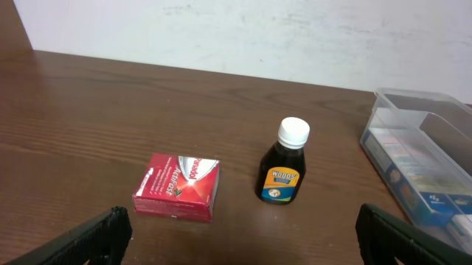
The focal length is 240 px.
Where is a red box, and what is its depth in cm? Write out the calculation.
Pixel: (175, 191)
Edge pixels: (142, 182), (216, 191)
Span in pixels = √((216 − 142)² + (191 − 182)²) = 75 px
Actual span ≈ 8.3 cm
Depth = focal length × actual span / span in pixels = 240 × 8.3 / 75 = 26.6 cm
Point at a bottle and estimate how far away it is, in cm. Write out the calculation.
Pixel: (282, 168)
Edge pixels: (264, 156), (305, 164)
Span in pixels = √((305 − 264)² + (164 − 156)²) = 42 px
Actual span ≈ 4.6 cm
Depth = focal length × actual span / span in pixels = 240 × 4.6 / 42 = 26.3 cm
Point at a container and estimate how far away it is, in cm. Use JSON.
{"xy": [417, 135], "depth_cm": 29.0}
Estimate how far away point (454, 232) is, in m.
0.244
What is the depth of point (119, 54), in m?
0.599
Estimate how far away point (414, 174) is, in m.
0.310
